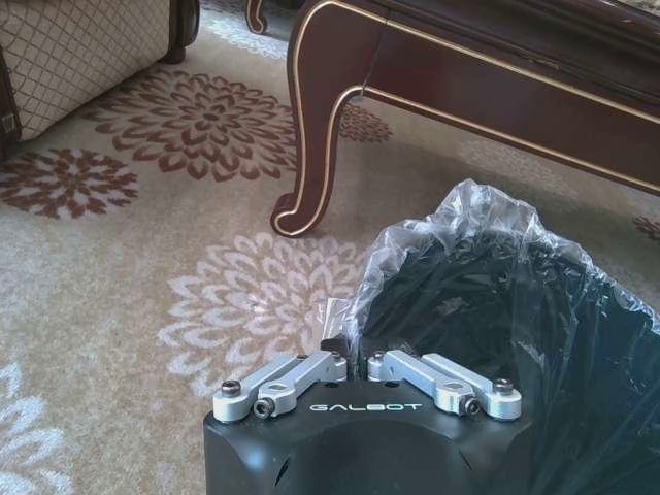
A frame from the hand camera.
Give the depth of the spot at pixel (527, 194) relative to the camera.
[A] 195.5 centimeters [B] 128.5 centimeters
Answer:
B
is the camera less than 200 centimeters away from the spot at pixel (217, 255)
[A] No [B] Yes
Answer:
B
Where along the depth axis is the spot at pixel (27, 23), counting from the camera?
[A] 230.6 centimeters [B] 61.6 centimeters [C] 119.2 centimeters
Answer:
B
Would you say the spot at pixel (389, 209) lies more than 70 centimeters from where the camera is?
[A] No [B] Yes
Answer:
B
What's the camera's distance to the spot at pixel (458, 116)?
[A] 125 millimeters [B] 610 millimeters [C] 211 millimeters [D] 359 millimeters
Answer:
B
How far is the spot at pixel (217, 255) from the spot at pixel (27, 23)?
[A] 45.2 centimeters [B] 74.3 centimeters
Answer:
A
